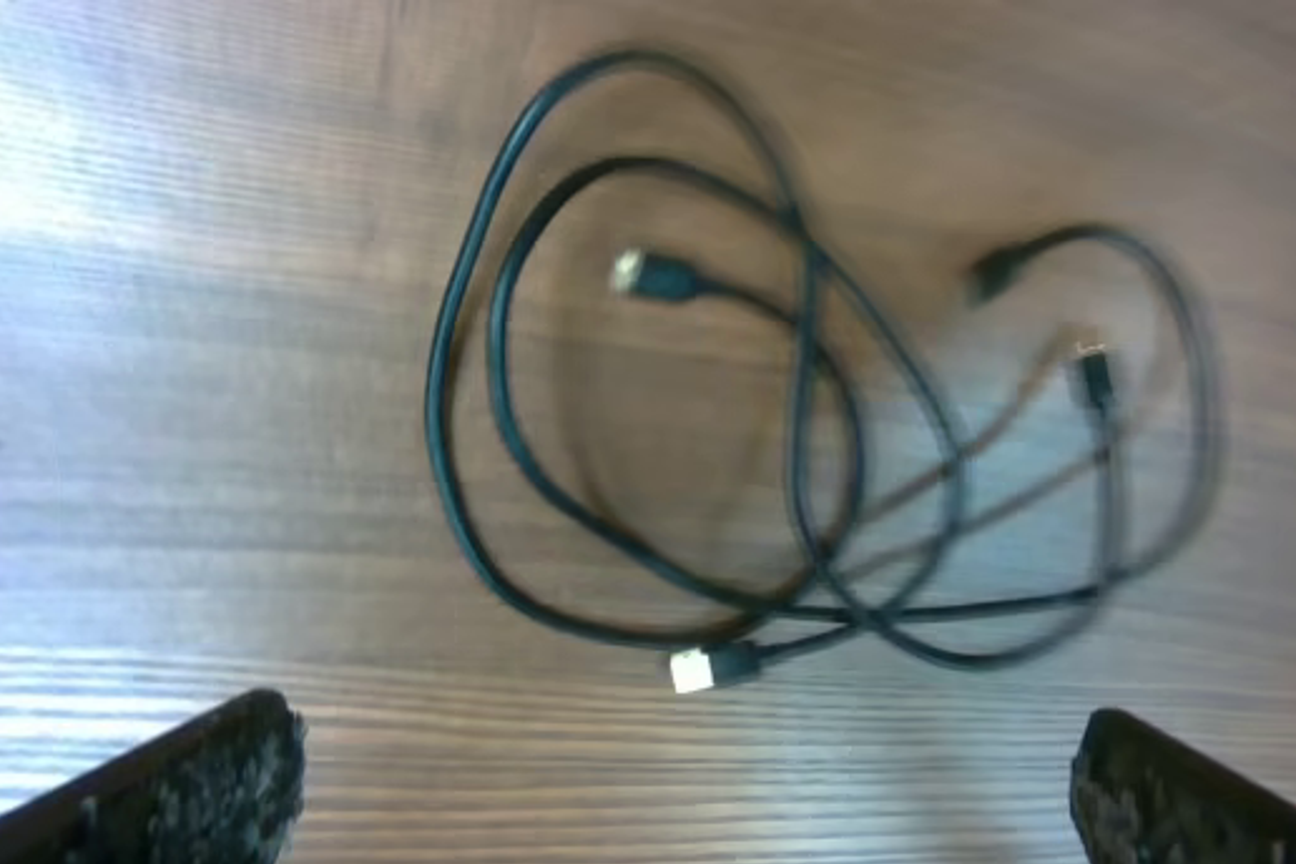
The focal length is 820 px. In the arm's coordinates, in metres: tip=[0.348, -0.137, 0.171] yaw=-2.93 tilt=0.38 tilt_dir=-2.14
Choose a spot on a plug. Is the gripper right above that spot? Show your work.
Plug: pixel (727, 664)
Going straight down, the gripper lands at: (542, 450)
Error right in the image ≈ 0.065 m
Error up in the image ≈ -0.080 m
Image right, in the arm's axes = (cos(yaw), sin(yaw)) = (cos(-2.93), sin(-2.93)) = (-0.978, -0.210)
Image up, in the arm's axes = (-sin(yaw), cos(yaw)) = (0.210, -0.978)
Move = error right × image right + error up × image up = 0.065 × (-0.978, -0.210) + (-0.080) × (0.210, -0.978) = (-0.080, 0.065) m
Target = tip + move = (0.348, -0.137) + (-0.080, 0.065) = (0.268, -0.072) m
Distance to move = √((-0.080)² + 0.065²) = 0.103 m
Lined up (within 0.02 m)? 0.103 ≥ 0.02, so no
